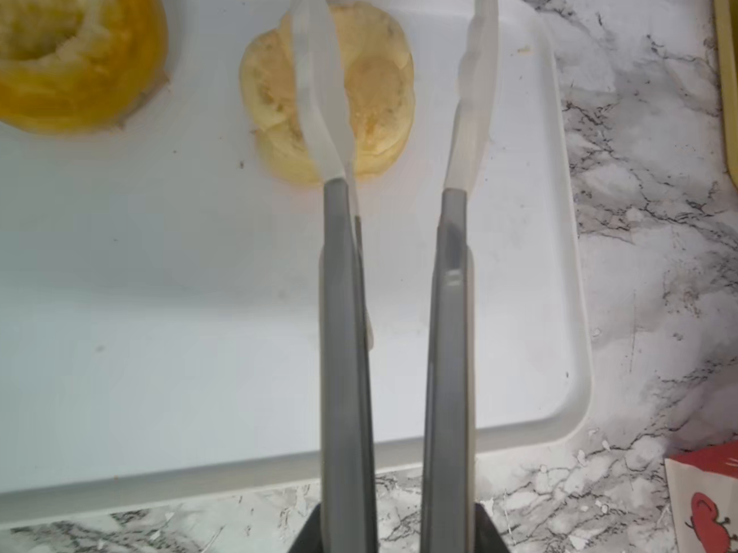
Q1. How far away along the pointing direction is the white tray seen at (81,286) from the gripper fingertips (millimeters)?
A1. ~111 mm.

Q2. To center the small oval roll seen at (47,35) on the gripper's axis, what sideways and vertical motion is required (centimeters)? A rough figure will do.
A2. 16 cm to the left and 11 cm up.

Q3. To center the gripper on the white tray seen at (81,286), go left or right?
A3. Left.

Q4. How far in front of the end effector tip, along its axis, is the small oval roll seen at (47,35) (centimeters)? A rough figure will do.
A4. ~14 cm.

